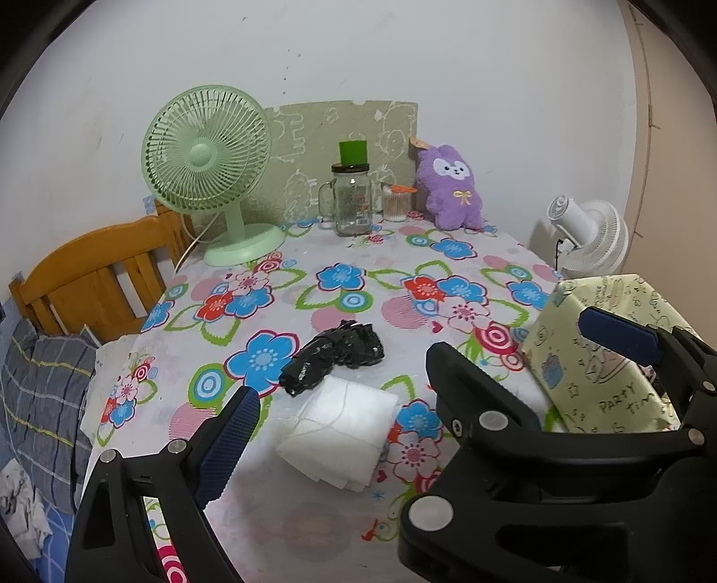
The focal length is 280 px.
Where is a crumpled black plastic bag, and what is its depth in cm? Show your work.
Position in the image: (334, 354)
Endpoints: (280, 373), (377, 335)
Apparent size = sqrt((377 - 280)^2 + (373 - 335)^2) = 104 px
Real size ≈ 10.0 cm
Depth = focal length * real size / apparent size = 280 * 10.0 / 104 = 26.9 cm
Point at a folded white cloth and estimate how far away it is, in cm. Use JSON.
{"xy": [340, 432], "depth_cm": 18.5}
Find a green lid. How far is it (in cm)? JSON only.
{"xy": [353, 153], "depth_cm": 43.9}
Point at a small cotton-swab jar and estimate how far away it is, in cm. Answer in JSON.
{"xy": [396, 204], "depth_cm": 56.7}
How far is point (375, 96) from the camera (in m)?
0.47
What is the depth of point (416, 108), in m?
0.51
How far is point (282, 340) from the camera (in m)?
0.30
